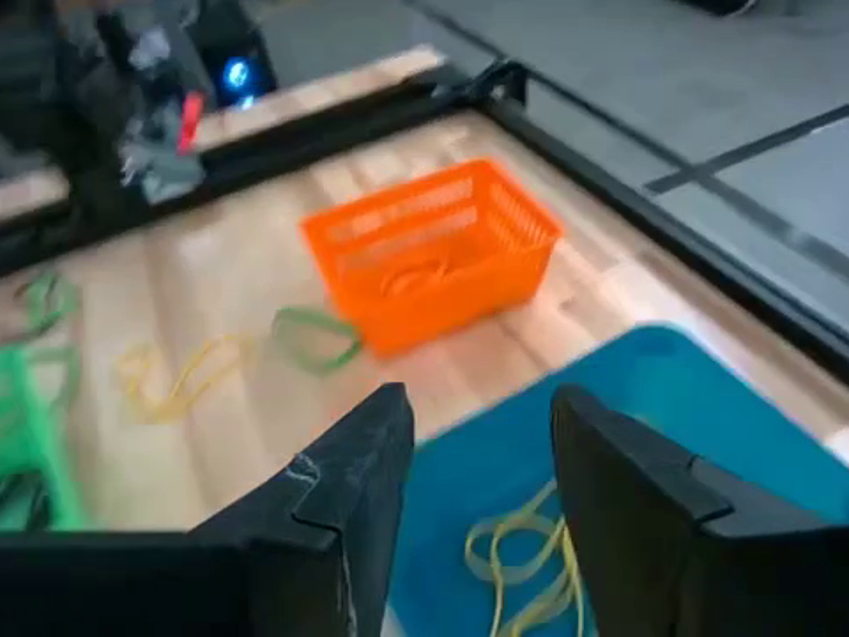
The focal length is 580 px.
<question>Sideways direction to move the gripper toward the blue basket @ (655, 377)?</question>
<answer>right</answer>
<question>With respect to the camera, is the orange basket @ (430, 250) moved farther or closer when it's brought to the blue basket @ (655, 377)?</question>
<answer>closer</answer>
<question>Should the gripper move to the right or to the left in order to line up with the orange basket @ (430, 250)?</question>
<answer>left</answer>
